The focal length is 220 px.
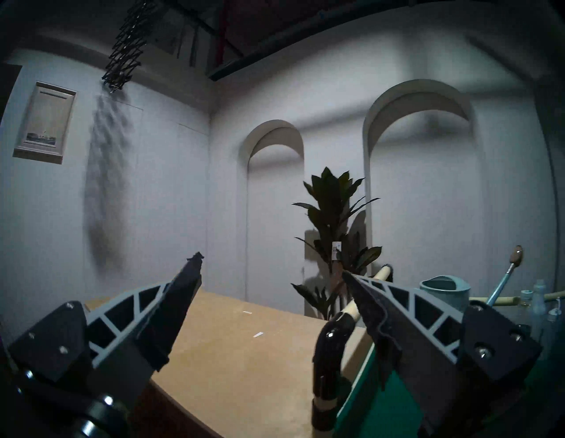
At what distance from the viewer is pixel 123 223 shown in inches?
67.25

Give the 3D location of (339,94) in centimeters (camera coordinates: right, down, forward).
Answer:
(51.4, -102.7, 170.2)

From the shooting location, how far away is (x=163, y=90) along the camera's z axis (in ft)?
6.594

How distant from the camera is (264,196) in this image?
2.291 metres

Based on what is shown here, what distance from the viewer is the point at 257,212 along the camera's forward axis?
2.334 metres

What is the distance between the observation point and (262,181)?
2.321 meters

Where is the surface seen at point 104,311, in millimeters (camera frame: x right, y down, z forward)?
(-58, 31, 62)

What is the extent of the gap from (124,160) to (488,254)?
113.75 inches

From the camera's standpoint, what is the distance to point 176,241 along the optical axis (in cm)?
212.9

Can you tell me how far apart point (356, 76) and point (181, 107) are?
70.19 inches

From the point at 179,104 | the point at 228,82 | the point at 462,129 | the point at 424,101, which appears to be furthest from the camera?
the point at 228,82

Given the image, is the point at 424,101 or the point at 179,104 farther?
the point at 179,104

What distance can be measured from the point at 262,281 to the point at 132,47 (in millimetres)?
2213

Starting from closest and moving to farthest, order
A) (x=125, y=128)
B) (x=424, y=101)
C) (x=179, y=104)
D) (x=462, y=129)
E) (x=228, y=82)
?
1. (x=462, y=129)
2. (x=424, y=101)
3. (x=125, y=128)
4. (x=179, y=104)
5. (x=228, y=82)

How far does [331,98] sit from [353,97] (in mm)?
186

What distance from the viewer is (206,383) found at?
17.68 inches

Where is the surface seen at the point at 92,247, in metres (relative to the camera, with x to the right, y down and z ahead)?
(-1.465, 0.232, 1.491)

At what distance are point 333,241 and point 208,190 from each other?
1660 millimetres

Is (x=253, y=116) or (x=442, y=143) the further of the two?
(x=253, y=116)

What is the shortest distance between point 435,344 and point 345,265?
59.45 inches

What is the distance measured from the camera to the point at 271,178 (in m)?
2.253

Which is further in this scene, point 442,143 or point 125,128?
point 125,128

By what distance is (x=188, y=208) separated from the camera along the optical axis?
2260 mm
